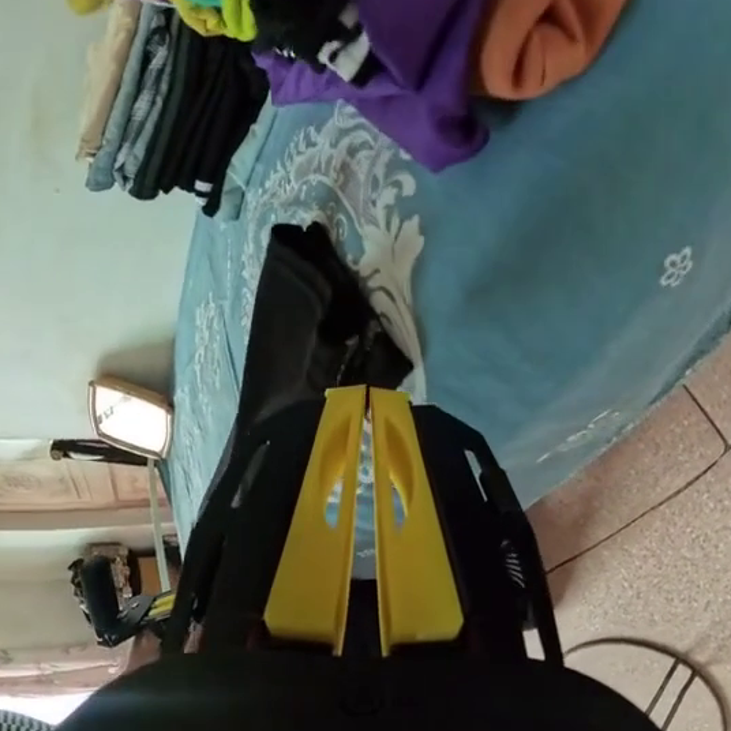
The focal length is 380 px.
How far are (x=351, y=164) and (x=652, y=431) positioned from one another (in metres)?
0.784

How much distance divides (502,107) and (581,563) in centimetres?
101.0

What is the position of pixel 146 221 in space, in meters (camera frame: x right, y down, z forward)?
(-0.757, -0.515, 1.173)

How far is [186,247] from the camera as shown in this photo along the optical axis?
1313 millimetres

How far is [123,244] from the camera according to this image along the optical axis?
1.195 metres

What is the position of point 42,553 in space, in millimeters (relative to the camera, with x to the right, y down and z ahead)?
(-3012, 1645, 2517)

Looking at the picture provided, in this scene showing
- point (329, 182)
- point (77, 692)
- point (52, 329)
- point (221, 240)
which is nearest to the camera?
point (329, 182)

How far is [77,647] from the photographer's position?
8.047 ft

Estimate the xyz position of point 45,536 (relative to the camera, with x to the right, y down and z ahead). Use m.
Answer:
(-2.739, 1.374, 2.368)

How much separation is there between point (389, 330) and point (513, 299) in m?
0.100

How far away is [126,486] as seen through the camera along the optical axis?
2.464 metres

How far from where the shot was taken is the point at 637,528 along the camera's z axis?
2.272 ft

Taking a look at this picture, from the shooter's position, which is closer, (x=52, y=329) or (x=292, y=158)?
(x=292, y=158)

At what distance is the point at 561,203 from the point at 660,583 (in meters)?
0.899

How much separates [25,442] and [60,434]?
0.320 metres

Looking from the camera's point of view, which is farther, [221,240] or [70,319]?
[70,319]

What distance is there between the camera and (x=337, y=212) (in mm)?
377

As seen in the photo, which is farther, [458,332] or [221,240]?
[221,240]

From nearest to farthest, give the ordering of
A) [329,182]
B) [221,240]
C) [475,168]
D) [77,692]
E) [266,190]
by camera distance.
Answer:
[475,168], [329,182], [266,190], [221,240], [77,692]

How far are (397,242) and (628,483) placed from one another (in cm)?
80.1

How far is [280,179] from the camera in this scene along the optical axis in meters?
0.558

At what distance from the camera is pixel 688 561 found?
0.576 meters

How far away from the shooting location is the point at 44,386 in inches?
57.82
